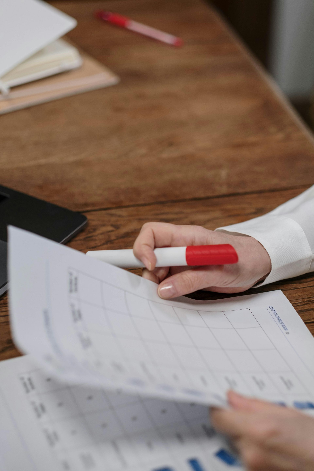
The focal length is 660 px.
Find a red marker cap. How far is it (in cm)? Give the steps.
Position in the image: (211, 255)
Edges: (185, 255), (237, 254)
Apparent span = √((237 − 185)² + (255 − 254)²) = 52 px
Physical span ≈ 4.5 cm
Distance from the camera = focal length × physical span / apparent span = 660 × 4.5 / 52 = 57.1 cm
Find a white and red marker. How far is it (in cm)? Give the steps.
Position in the image: (171, 256)
Edges: (87, 255), (237, 255)
Apparent span = 237 − 87 = 150 px
Physical span ≈ 13.0 cm
Distance from the camera = focal length × physical span / apparent span = 660 × 13.0 / 150 = 57.2 cm
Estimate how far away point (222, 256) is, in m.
0.568
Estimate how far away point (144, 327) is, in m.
0.539
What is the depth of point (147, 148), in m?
0.812
